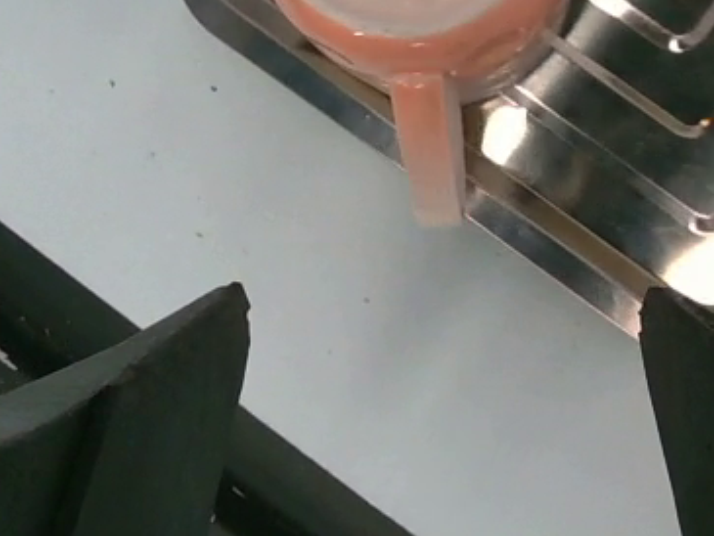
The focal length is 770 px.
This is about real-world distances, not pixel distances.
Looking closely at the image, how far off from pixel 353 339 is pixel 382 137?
0.075 metres

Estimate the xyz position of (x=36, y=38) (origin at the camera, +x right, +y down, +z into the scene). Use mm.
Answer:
(-121, -87, 298)

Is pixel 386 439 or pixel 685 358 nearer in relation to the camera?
pixel 685 358

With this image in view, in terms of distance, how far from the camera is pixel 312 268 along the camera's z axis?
0.935 ft

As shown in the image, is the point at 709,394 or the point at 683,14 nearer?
the point at 709,394

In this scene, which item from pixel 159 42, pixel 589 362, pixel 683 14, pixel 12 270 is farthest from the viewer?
pixel 12 270

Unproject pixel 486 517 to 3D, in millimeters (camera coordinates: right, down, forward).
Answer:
(48, 91, 283)

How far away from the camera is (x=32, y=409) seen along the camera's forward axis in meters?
0.093

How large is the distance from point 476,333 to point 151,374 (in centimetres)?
18.2

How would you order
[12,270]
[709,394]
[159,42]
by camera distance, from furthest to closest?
[12,270], [159,42], [709,394]

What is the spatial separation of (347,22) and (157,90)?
0.434 feet

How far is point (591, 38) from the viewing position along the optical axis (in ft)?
0.819

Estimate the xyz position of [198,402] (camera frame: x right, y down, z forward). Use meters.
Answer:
(-0.025, 0.021, 0.126)

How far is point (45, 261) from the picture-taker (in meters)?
0.310

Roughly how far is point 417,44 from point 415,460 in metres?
0.165

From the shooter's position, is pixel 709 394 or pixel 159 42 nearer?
pixel 709 394

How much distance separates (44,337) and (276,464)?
104 mm

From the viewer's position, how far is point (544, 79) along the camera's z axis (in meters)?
0.255

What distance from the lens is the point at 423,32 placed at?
175 millimetres

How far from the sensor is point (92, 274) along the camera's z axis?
306 mm

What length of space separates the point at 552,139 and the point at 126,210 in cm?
16.1

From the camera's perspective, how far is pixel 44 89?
300 millimetres

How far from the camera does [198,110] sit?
0.287 meters
